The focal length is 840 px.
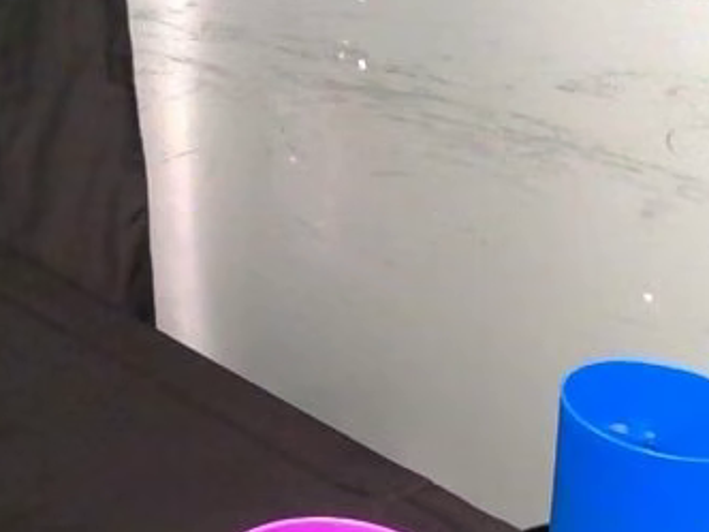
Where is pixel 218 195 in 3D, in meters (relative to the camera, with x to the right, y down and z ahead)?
(-0.167, -0.085, 1.031)

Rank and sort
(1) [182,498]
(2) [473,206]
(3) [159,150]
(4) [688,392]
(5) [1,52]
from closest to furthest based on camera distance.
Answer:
(4) [688,392]
(1) [182,498]
(2) [473,206]
(5) [1,52]
(3) [159,150]

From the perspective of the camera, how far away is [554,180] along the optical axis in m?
0.749

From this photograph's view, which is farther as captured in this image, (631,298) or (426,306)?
(426,306)

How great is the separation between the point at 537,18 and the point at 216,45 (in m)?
0.394

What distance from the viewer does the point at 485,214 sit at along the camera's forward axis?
80.0 centimetres

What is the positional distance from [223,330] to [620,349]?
0.537 meters

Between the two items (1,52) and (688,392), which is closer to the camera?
(688,392)

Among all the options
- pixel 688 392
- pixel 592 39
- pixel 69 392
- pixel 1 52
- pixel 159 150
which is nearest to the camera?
pixel 688 392

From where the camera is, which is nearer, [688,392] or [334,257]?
[688,392]

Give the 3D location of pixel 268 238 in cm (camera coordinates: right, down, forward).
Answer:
(-10.3, -3.2, 99.8)

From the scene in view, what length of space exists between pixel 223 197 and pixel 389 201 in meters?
0.255

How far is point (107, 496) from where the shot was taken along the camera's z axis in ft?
1.558

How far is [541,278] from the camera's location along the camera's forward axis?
77.8 centimetres

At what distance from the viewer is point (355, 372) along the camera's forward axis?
3.152 feet

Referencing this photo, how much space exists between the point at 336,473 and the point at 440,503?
0.221 ft

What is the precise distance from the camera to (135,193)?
98.1 cm

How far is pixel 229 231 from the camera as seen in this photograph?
1.038 m

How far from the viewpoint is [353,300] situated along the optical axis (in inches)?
36.76

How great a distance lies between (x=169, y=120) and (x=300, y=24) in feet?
0.819

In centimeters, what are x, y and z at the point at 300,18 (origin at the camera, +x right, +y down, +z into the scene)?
(-5.8, -25.1, 88.4)

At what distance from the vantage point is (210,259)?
1.077 metres

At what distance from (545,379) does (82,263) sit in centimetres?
54.0
